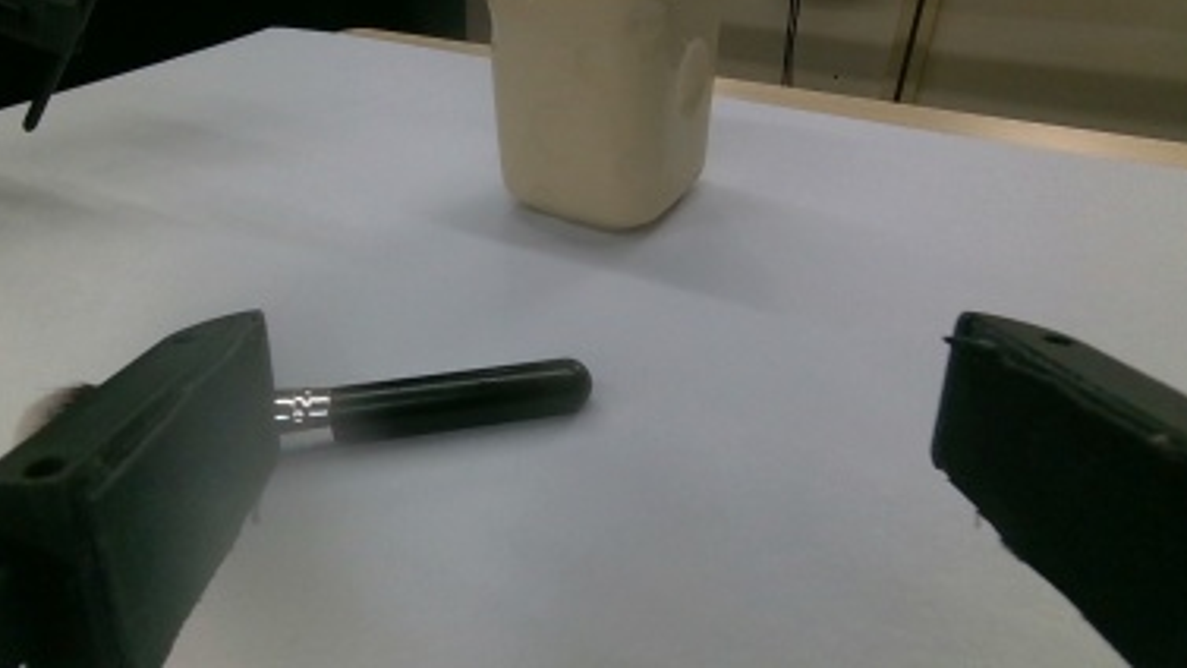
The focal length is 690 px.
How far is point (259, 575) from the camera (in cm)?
17.4
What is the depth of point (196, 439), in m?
0.070
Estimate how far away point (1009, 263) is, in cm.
27.3
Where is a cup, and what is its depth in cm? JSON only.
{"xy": [602, 4], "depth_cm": 24.8}
